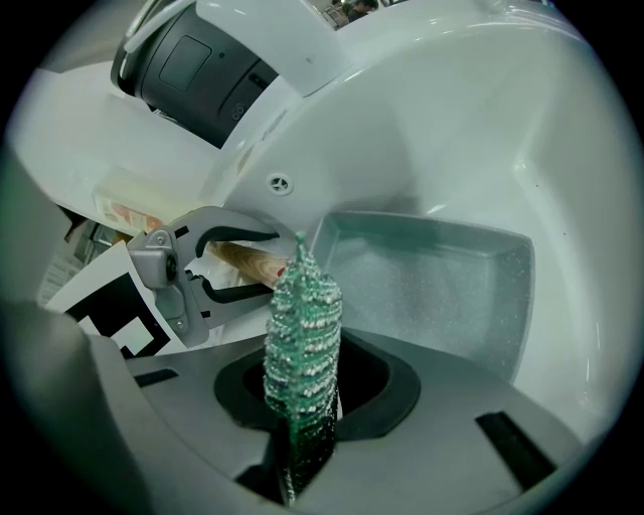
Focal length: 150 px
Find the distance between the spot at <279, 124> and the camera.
4.2 in

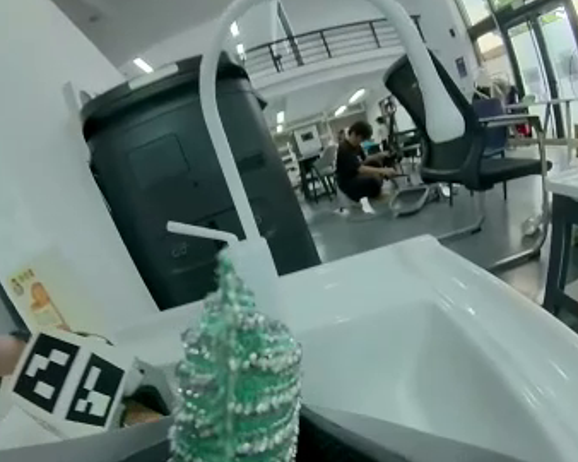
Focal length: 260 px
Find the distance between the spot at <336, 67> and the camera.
196.1 in

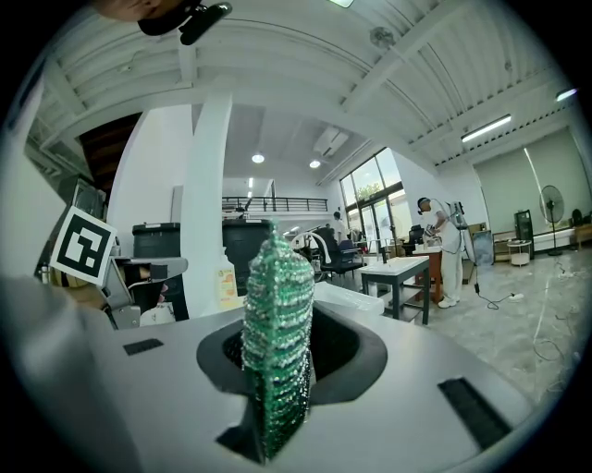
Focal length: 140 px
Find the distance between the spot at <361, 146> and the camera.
169.5 in

